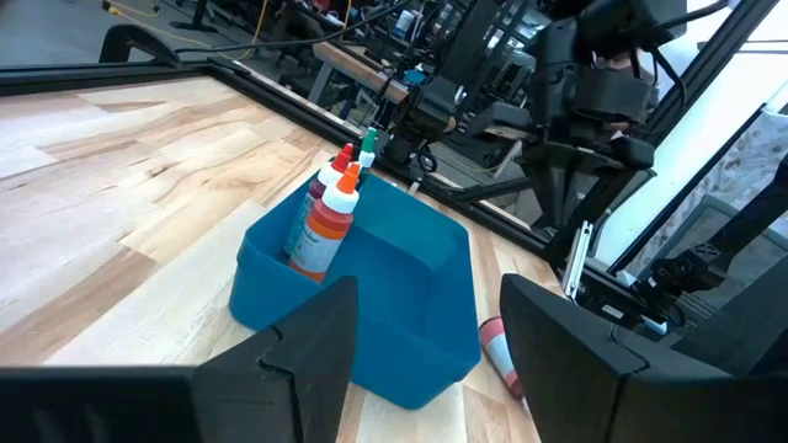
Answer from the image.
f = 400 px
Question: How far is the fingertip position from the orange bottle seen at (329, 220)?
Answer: The orange bottle seen at (329, 220) lies roughly 8.8 inches from the fingertips.

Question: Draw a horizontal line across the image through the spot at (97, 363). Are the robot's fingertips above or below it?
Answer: In the image, the robot's fingertips are above the spot at (97, 363).

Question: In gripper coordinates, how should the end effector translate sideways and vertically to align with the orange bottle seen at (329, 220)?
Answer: Aligning the claw with the orange bottle seen at (329, 220) in the gripper frame takes 2.6 inches to the left and 2.0 inches down.

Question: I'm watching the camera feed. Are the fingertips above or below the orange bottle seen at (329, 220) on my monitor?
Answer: The fingertips appear below the orange bottle seen at (329, 220) in the picture.

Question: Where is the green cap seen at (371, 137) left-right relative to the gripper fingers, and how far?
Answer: The TCP must translate sideways to align with the green cap seen at (371, 137), by 1.5 inches to the left.

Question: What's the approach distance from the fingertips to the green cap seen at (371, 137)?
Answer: The forward distance from the fingertips along the approach axis to the green cap seen at (371, 137) is 13.7 inches.

